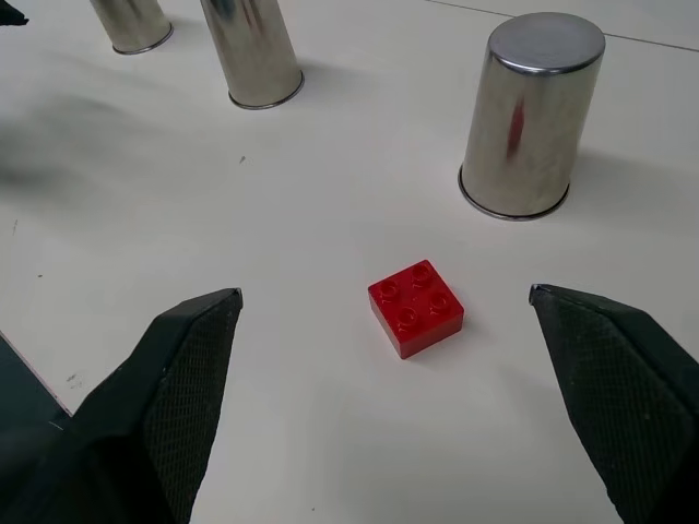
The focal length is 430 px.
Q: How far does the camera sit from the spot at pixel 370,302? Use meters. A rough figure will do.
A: 0.20
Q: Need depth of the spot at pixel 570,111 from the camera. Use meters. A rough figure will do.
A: 0.19
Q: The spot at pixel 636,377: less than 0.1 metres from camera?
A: Yes
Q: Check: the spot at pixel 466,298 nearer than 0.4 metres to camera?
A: Yes
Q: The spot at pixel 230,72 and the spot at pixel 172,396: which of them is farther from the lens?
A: spot at pixel 230,72
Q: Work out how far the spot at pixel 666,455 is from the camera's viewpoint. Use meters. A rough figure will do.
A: 0.06
